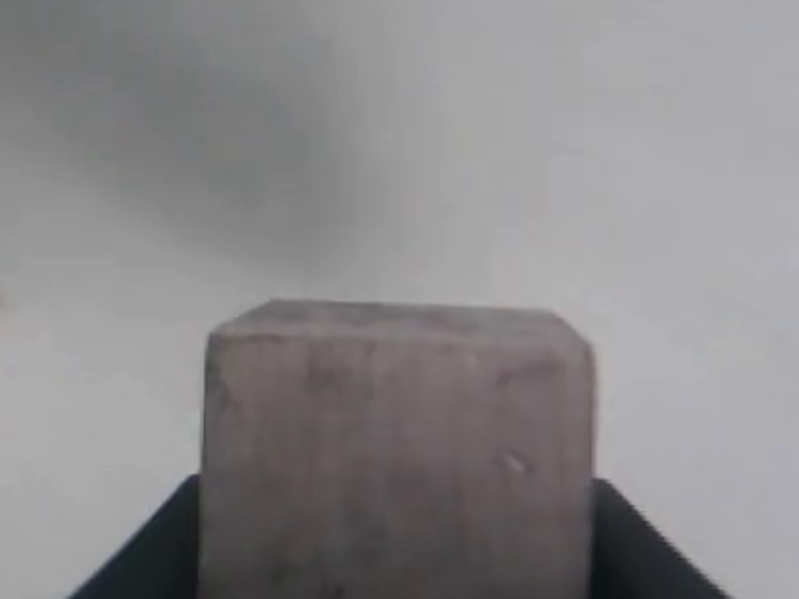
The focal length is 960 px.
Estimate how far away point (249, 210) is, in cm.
18.4
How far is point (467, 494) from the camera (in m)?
0.09
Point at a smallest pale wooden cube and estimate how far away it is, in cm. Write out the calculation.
Pixel: (398, 474)
Edge pixels: (202, 515), (590, 529)
Span in the image = sqrt((590 - 202)**2 + (529 - 515)**2) = 388 px
True span ~ 3.5 cm
Distance = focal length * true span / span in the image = 960 * 3.5 / 388 = 8.7 cm
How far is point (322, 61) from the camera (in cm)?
17.9
